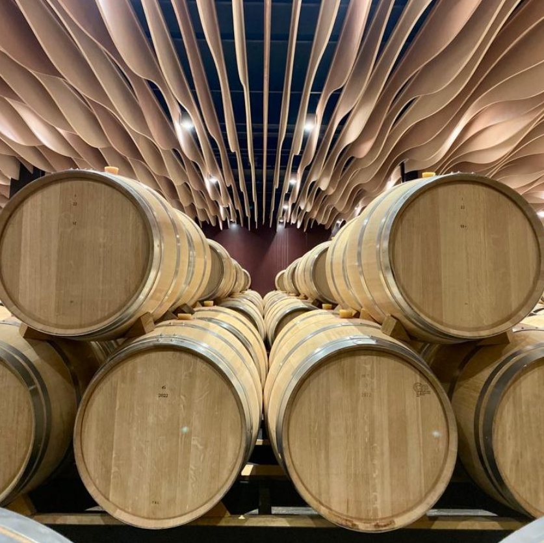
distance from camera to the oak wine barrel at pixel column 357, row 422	1.59m
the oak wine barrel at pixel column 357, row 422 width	0.73m
